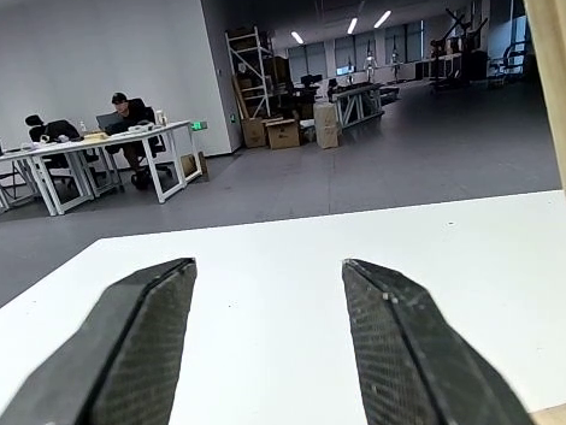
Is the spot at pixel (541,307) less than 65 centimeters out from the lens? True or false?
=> true
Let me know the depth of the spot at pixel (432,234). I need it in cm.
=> about 43.2 centimeters
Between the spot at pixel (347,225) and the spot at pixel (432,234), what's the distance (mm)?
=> about 111 millimeters
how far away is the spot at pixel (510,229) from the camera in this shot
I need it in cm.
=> about 41.3 centimeters
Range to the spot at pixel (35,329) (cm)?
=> about 37.4 centimeters
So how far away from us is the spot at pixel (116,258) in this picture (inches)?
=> about 20.8 inches
